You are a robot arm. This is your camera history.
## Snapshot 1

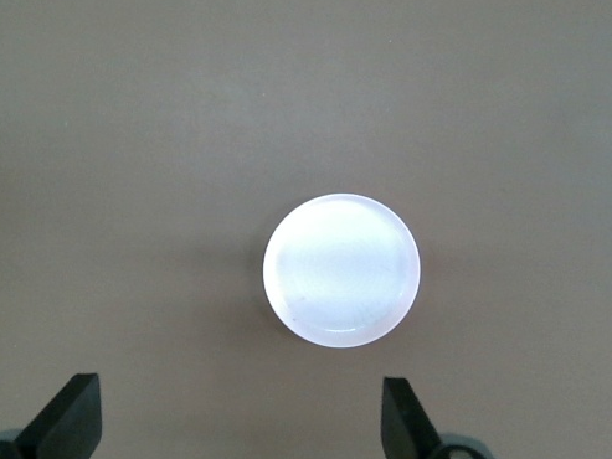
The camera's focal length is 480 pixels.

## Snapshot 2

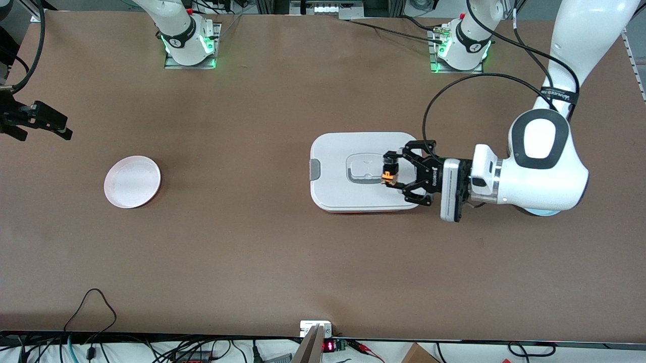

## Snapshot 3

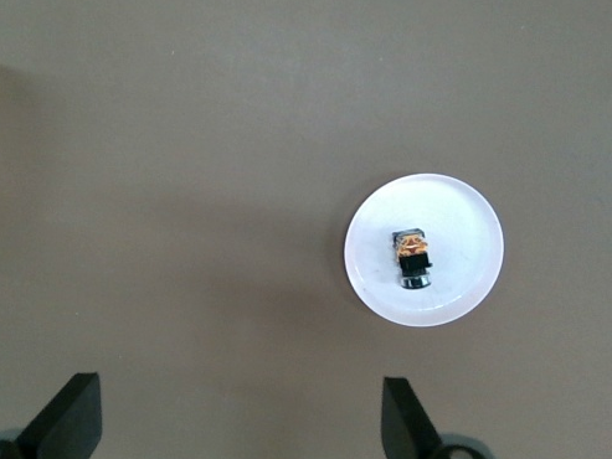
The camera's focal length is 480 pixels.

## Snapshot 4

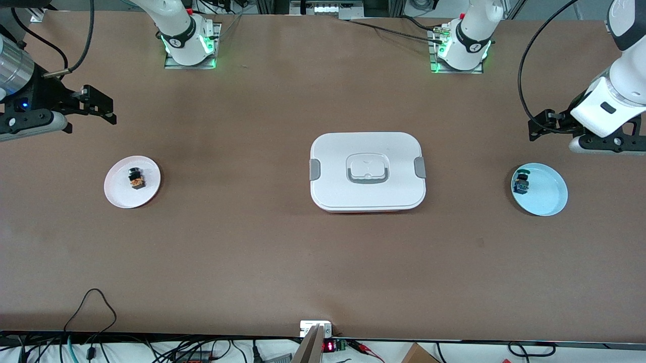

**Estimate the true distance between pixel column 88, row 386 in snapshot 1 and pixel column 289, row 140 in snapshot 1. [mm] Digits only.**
461

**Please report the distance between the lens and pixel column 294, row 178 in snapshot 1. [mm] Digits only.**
577

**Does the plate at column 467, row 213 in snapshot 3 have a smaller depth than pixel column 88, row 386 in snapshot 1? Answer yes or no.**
No.

